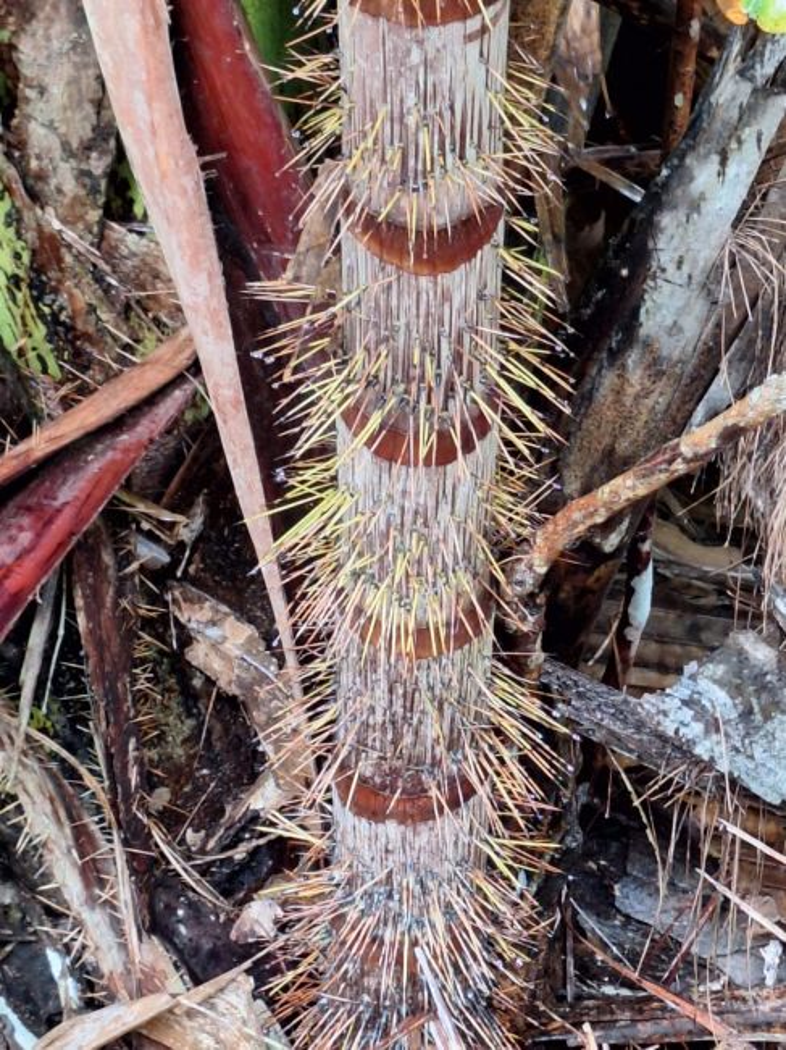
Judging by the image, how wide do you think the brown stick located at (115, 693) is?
Around 0.1 feet across.
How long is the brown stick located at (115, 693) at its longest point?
1.0 feet.
